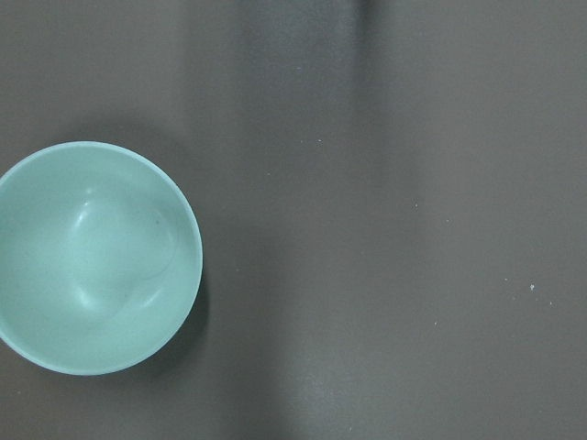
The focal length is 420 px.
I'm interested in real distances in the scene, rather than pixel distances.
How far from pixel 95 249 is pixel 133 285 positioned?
1.40 inches

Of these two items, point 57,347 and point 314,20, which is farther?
point 314,20

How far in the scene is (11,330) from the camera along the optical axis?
246 millimetres

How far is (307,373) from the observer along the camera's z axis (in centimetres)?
30.1

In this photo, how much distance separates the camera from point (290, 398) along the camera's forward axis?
11.84 inches

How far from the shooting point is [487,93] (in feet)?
0.98

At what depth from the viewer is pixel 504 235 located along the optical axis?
30.1cm

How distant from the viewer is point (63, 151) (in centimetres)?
24.7

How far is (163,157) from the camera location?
0.983ft

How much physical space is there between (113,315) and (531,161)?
12.23 inches

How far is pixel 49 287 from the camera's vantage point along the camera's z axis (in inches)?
10.97

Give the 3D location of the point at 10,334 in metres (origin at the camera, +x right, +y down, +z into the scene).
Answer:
(-0.164, 0.067, 0.244)

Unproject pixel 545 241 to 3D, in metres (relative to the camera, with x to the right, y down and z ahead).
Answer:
(0.178, 0.016, 0.301)

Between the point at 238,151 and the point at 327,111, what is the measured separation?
70mm

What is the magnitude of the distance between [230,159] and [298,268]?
9.1 centimetres

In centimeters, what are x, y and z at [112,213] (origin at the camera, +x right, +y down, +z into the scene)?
(-12.6, -0.4, 29.2)

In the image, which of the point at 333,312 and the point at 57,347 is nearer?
the point at 57,347

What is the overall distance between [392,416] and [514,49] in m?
0.28

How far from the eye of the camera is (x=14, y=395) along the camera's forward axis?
0.981 ft

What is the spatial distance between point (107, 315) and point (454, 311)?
24.1 centimetres
